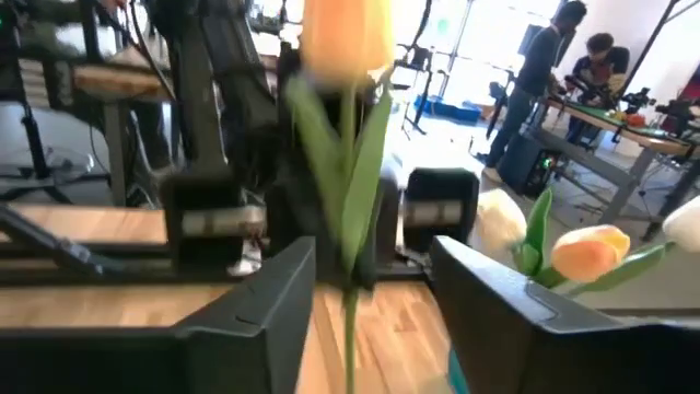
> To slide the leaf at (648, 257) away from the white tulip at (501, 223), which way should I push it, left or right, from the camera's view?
right
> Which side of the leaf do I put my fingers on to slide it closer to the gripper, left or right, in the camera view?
right
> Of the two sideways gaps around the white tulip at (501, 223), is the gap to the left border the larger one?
yes
